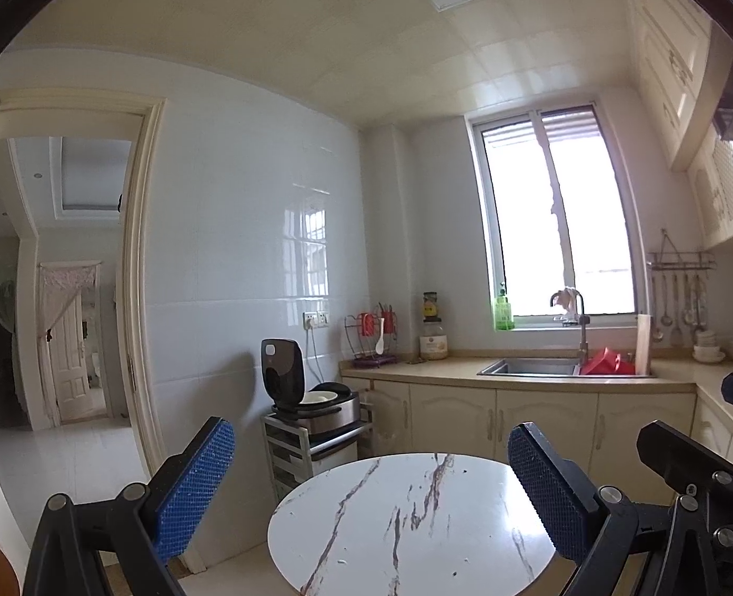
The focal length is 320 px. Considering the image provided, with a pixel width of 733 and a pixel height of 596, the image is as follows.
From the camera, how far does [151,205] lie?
1.075 metres

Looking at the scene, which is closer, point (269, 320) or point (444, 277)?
point (269, 320)

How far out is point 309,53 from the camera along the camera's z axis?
4.556 feet

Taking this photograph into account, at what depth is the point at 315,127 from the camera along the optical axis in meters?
1.834

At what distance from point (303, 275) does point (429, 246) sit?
729mm

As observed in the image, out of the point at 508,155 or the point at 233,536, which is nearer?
the point at 233,536

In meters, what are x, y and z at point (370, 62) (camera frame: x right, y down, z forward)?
(0.020, -1.281, 1.488)

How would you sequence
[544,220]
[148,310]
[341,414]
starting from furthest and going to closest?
[544,220] → [341,414] → [148,310]

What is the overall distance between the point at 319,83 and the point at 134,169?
1138mm

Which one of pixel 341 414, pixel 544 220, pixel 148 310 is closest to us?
pixel 148 310

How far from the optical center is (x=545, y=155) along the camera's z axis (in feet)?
5.122

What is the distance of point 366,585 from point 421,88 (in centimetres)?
213.1

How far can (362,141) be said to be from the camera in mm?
2042

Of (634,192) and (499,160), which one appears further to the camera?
(499,160)

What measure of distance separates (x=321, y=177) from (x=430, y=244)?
0.729 metres

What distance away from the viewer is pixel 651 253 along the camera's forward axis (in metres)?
1.139

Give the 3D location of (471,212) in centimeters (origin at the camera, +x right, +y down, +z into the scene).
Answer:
(56.7, -47.2, 173.6)

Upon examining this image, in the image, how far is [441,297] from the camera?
1828 millimetres

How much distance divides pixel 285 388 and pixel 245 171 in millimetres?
1005

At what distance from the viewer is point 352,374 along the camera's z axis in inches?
61.63

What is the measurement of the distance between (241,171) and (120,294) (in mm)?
779

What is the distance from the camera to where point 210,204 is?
128.2 centimetres

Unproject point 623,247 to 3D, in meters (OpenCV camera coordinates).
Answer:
(1.299, -0.297, 1.330)
